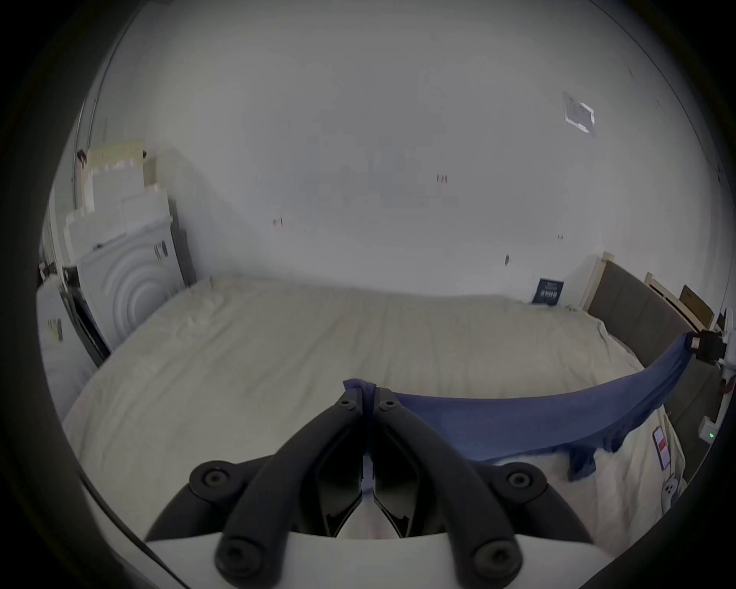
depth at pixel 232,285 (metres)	0.816
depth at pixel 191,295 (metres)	0.730
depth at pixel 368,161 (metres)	0.695
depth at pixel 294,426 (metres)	0.353
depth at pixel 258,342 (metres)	0.552
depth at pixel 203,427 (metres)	0.303
